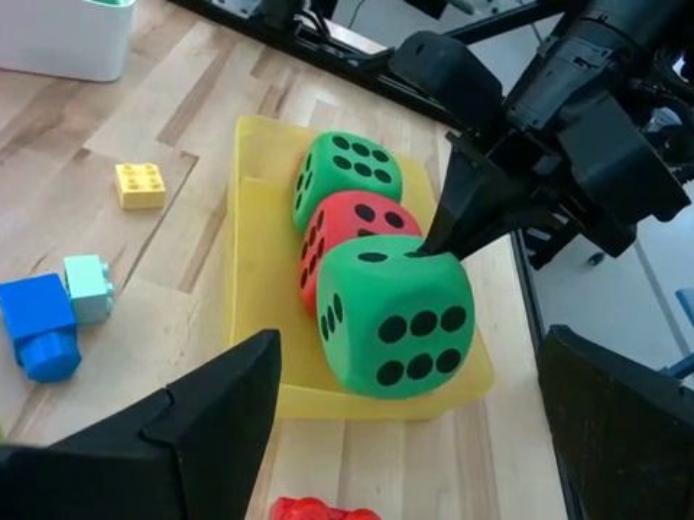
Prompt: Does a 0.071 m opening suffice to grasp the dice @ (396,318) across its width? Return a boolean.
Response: false

